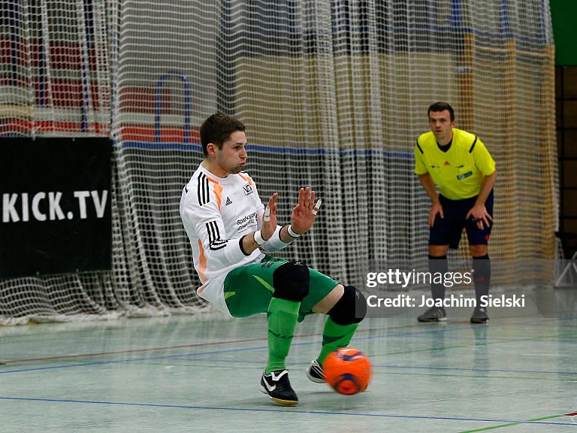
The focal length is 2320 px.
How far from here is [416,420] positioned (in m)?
9.02

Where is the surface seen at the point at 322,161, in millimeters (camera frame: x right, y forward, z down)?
(368, 24955, -595)

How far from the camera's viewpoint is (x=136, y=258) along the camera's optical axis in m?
21.3

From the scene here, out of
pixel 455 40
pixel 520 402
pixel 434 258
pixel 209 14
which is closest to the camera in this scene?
pixel 520 402

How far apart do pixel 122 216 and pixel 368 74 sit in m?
5.23

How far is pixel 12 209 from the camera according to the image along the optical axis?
1899cm

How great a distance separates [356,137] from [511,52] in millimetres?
4558

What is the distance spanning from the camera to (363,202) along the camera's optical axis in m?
25.5

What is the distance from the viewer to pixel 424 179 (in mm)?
19598

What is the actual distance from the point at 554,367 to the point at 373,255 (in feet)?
43.5

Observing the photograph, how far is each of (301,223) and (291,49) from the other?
1492cm

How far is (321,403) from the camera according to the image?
10212 millimetres

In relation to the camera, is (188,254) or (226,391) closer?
(226,391)

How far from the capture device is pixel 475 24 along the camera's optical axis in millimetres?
28415

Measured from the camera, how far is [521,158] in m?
30.1

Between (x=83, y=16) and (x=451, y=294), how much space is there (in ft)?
23.3

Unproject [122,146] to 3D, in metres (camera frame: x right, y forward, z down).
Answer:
(-1.51, 20.98, -0.63)

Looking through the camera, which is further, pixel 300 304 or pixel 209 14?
pixel 209 14

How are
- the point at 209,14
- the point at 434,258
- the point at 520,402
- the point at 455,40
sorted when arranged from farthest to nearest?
the point at 455,40, the point at 209,14, the point at 434,258, the point at 520,402

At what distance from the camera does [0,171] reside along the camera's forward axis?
18648 mm

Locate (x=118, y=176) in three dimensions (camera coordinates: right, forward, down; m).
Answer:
(-1.54, 20.95, -0.36)

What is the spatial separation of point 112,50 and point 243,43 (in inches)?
115

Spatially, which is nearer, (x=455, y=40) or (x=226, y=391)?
(x=226, y=391)
